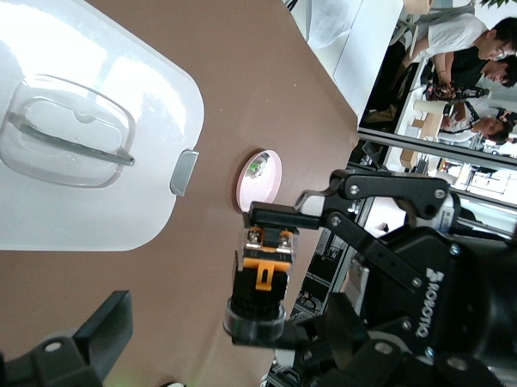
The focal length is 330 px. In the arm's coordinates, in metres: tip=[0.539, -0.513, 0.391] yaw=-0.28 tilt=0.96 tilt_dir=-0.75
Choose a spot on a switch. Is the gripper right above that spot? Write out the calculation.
Switch: pixel (264, 271)
Going straight down, the gripper lands at: (30, 185)
Error right in the picture ≈ 0.026 m
Error up in the picture ≈ 0.007 m, after correcting for the viewing angle (in raw pixels, the point is below the landing spot)
Picture right, in the arm's axes = (cos(yaw), sin(yaw)) = (cos(-0.28), sin(-0.28)) = (0.961, -0.276)
Picture up, in the arm's axes = (-sin(yaw), cos(yaw)) = (0.276, 0.961)
Move = error right × picture right + error up × picture up = 0.026 × (0.961, -0.276) + 0.007 × (0.276, 0.961) = (0.027, 0.000) m
Target = tip + move = (0.539, -0.513) + (0.027, 0.000) = (0.566, -0.513) m
Distance to move = √(0.027² + 0.000²) = 0.027 m
Lined up (within 0.02 m)? 0.027 ≥ 0.02, so no
